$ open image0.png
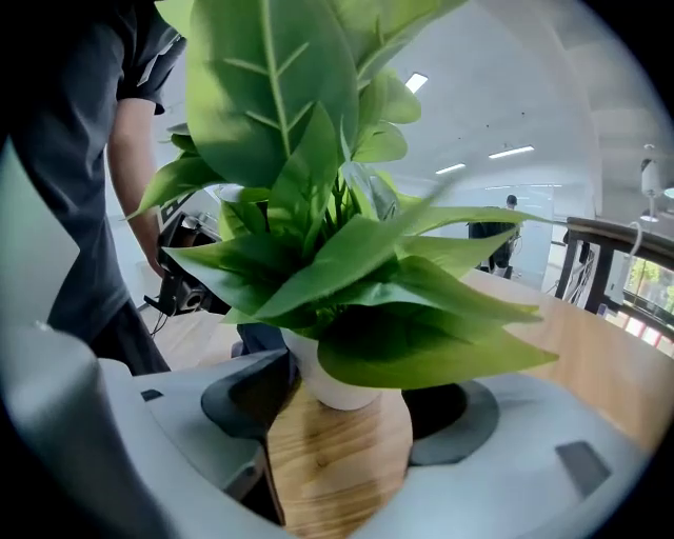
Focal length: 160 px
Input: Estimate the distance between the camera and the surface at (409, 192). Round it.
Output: 499 centimeters
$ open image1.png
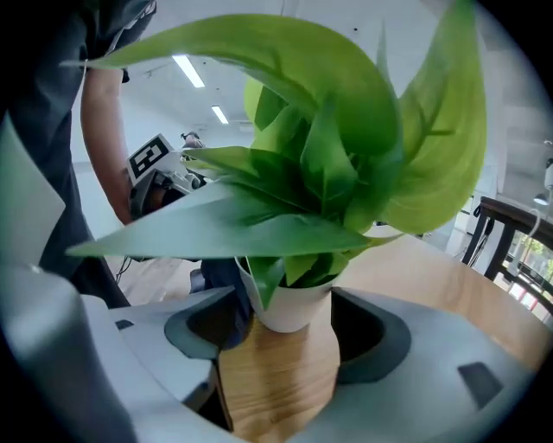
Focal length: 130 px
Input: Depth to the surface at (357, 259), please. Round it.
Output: 30 centimeters
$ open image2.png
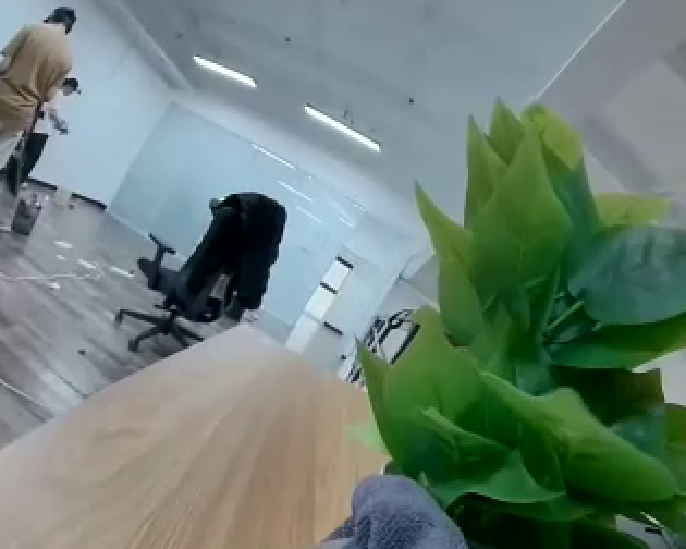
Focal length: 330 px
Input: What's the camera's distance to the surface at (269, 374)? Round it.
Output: 53 centimeters
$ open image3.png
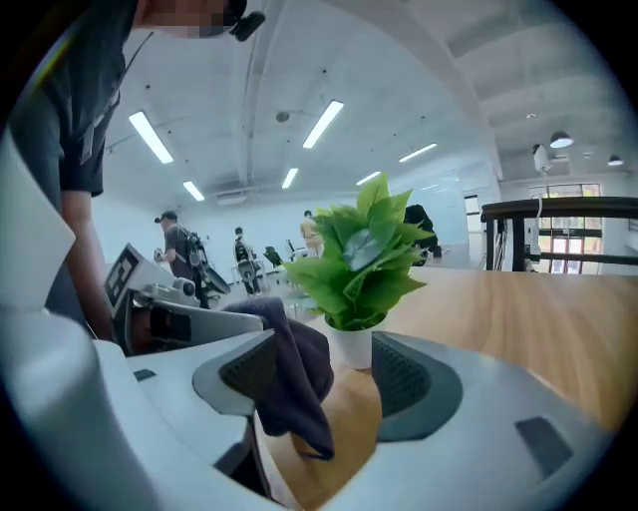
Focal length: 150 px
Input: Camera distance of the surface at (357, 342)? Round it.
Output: 21 centimeters
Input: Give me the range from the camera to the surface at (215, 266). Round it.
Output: 455 centimeters
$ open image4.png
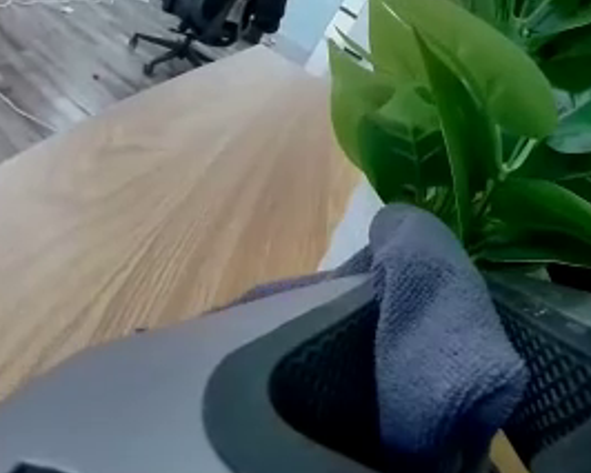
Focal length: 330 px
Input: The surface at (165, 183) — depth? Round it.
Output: 26 centimeters
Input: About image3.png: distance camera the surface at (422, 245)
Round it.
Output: 184 centimeters
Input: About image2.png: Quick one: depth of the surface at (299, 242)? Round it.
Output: 567 centimeters
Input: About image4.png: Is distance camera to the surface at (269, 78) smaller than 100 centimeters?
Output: yes
